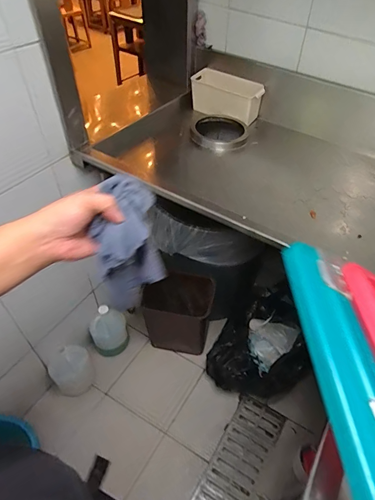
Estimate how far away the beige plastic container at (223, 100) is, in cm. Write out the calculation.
Edge pixels: (191, 86), (260, 106)
Physical span: about 28.9 cm
Span in pixels = sqrt((260 - 191)^2 + (106 - 86)^2) = 72 px
Focal length: about 340 px
Depth = focal length * physical span / span in pixels = 340 * 28.9 / 72 = 136.5 cm
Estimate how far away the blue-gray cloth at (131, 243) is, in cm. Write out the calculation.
Edge pixels: (115, 175), (135, 308)
Physical span: about 19.6 cm
Span in pixels = sqrt((135 - 115)^2 + (308 - 175)^2) = 134 px
Depth = focal length * physical span / span in pixels = 340 * 19.6 / 134 = 49.7 cm
